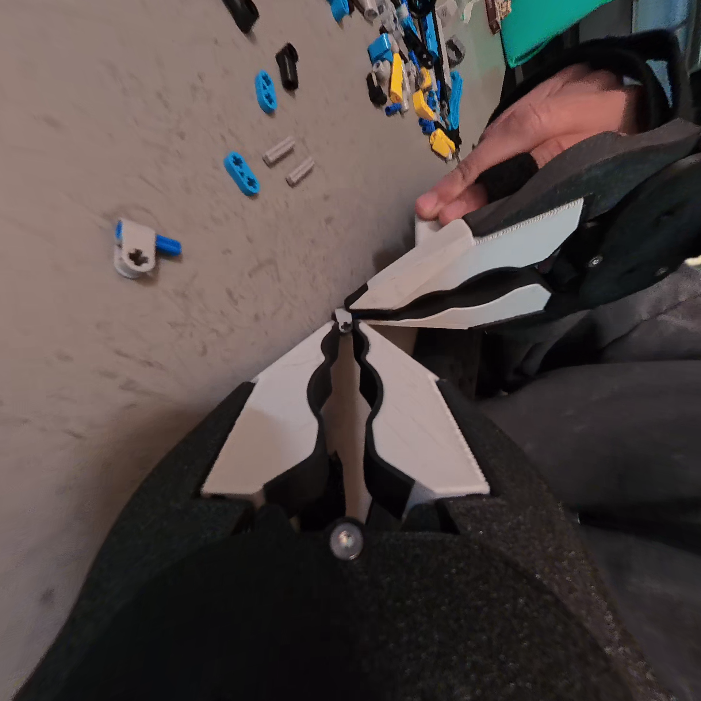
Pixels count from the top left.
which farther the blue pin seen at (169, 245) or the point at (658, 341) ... The point at (658, 341).
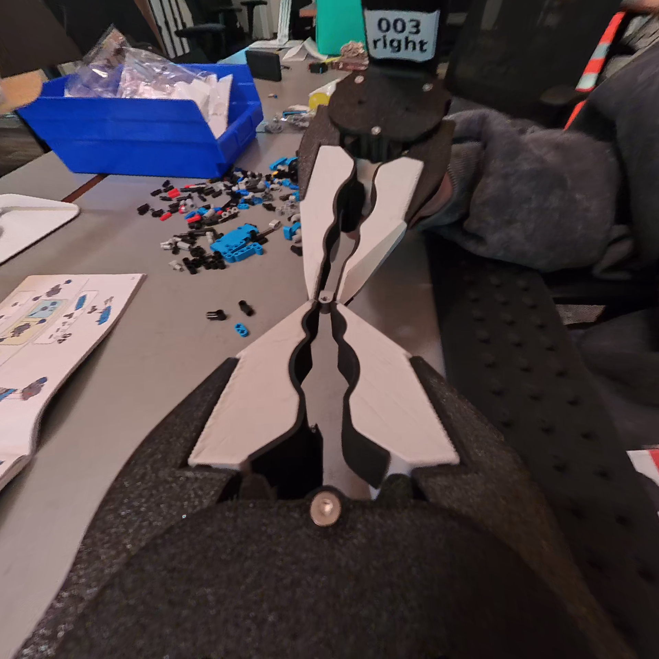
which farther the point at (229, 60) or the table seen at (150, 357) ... The point at (229, 60).
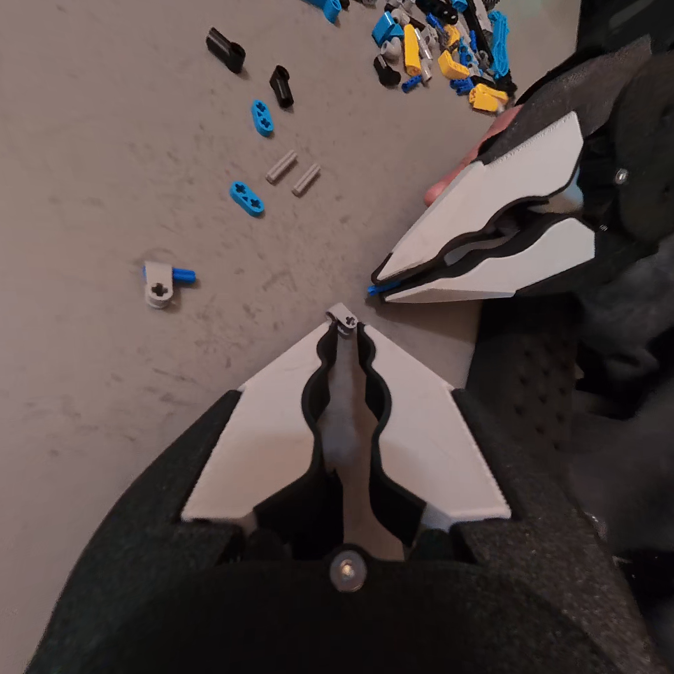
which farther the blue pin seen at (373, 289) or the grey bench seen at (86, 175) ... The blue pin.
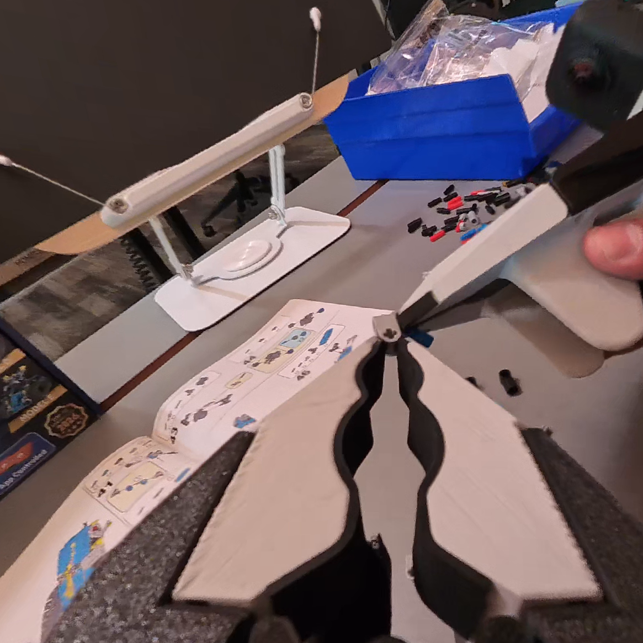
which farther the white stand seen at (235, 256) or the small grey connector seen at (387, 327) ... The white stand.
